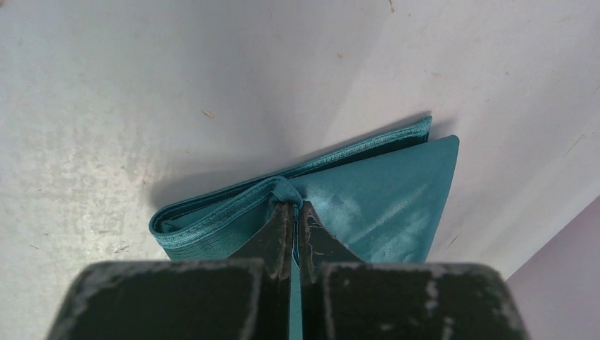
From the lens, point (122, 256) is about 13 cm away.
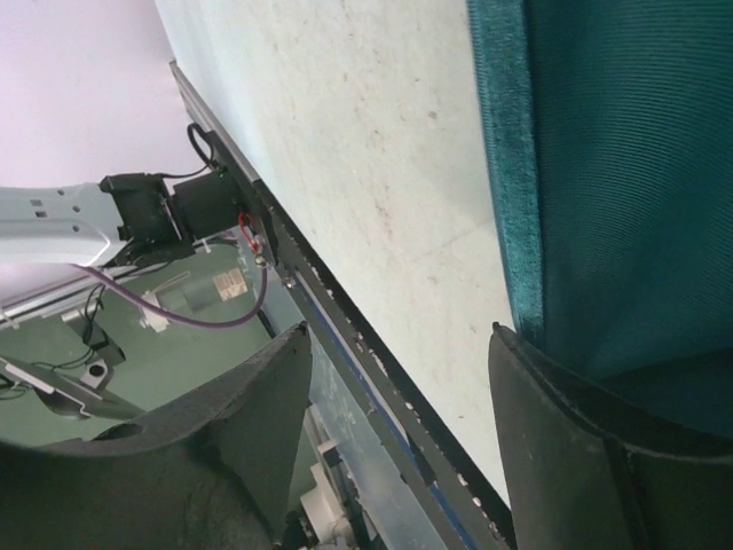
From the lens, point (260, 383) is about 10 cm away.
